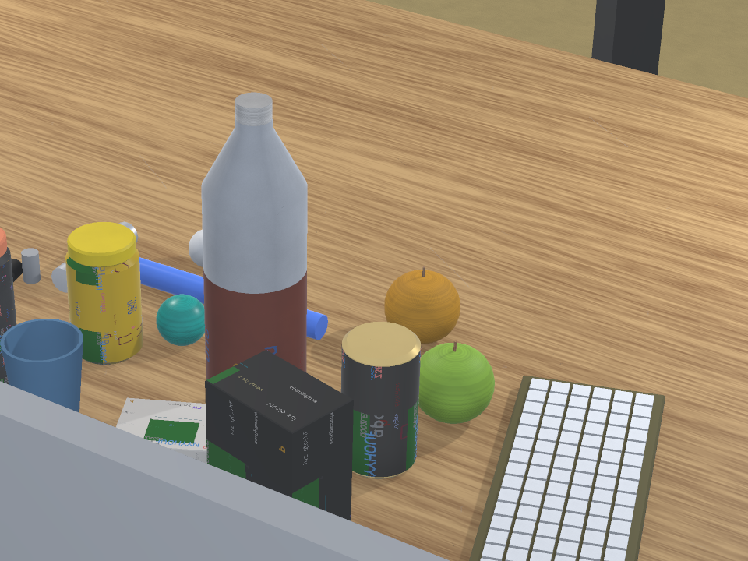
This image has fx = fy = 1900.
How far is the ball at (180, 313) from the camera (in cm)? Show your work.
Real size ≈ 4.7 cm
Opposite edges: (180, 294), (180, 345)
Size in pixels = 345 - 294 = 51 px
Distance = focal length × real size / size in pixels = 1900 × 4.7 / 51 = 175.1 cm
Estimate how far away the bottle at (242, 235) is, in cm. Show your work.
Real size ≈ 8.6 cm
Opposite edges: (203, 237), (306, 234)
Size in pixels = √((306 - 203)² + (237 - 234)²) = 103 px
Distance = focal length × real size / size in pixels = 1900 × 8.6 / 103 = 158.6 cm
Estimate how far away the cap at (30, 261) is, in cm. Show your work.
Real size ≈ 3.5 cm
Opposite edges: (29, 248), (32, 283)
Size in pixels = √((32 - 29)² + (283 - 248)²) = 35 px
Distance = focal length × real size / size in pixels = 1900 × 3.5 / 35 = 190.0 cm
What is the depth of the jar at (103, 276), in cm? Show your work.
Real size ≈ 13.2 cm
Opposite edges: (100, 222), (108, 364)
Size in pixels = √((108 - 100)² + (364 - 222)²) = 142 px
Distance = focal length × real size / size in pixels = 1900 × 13.2 / 142 = 176.6 cm
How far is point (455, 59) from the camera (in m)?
2.378
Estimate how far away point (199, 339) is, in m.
1.805
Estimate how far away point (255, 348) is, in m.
1.607
